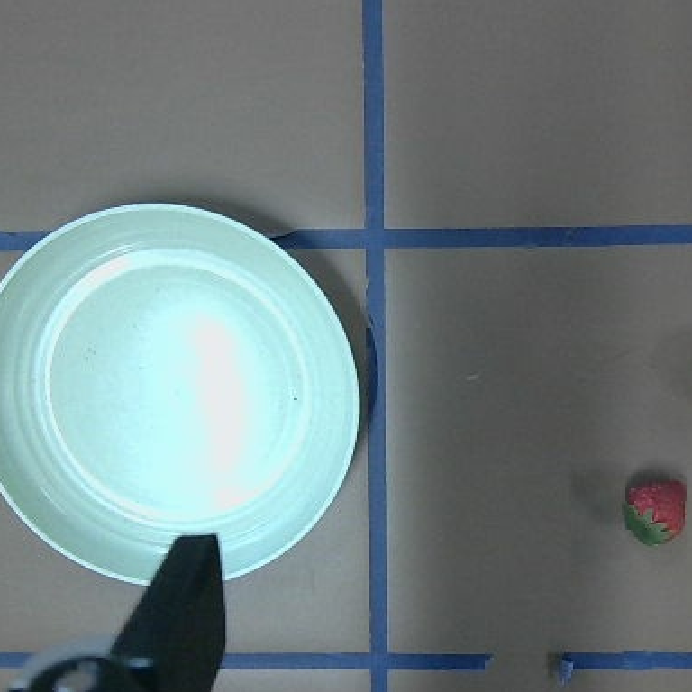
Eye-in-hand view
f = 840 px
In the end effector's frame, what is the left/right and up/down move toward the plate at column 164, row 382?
Left 14.7 cm and down 3.5 cm.
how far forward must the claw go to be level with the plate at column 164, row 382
~27.6 cm.
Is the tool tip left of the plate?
No.
